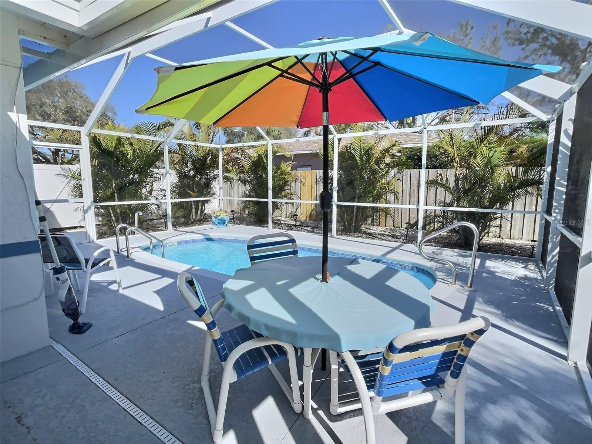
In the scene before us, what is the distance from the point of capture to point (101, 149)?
7973 mm

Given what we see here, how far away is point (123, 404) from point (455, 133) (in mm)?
7641

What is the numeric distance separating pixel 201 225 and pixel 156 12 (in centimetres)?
893

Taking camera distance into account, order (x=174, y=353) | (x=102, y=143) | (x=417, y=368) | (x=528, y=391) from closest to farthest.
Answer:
(x=417, y=368) → (x=528, y=391) → (x=174, y=353) → (x=102, y=143)

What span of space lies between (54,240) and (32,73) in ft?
7.35

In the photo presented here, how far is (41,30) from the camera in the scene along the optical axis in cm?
287

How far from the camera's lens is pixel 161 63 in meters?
6.09

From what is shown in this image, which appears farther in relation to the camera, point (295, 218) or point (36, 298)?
point (295, 218)

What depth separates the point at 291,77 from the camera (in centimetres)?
248

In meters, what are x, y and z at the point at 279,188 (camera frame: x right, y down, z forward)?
(-0.58, -1.19, 10.42)

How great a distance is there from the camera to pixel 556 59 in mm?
3416

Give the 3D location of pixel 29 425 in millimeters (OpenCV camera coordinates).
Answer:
(-1745, 1329, 1919)

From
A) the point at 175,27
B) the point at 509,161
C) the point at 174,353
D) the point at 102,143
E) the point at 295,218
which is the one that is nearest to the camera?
the point at 174,353

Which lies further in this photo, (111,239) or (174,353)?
(111,239)

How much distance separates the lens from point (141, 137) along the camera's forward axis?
8391 mm

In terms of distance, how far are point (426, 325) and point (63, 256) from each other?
421cm

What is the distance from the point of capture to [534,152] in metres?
6.27

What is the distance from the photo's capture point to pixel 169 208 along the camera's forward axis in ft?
30.1

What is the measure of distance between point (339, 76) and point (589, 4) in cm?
207

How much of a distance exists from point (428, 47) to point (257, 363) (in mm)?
2160

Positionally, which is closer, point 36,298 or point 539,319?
point 36,298

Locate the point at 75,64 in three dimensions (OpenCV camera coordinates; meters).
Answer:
(-2.42, -1.73, 3.23)

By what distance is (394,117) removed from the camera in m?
3.48
